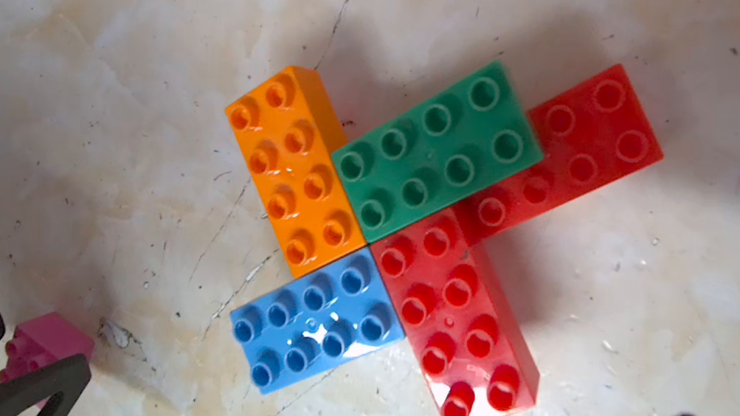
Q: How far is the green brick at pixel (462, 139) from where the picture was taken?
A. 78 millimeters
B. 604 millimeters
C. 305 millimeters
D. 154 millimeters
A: D
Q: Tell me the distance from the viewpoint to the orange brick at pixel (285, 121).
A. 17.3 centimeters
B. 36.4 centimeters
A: A
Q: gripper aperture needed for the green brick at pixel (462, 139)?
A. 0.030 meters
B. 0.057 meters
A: A
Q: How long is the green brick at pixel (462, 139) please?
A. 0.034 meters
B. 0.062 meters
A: B
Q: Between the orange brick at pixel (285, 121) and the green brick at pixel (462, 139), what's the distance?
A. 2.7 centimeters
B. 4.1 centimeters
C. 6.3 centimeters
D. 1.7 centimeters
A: C
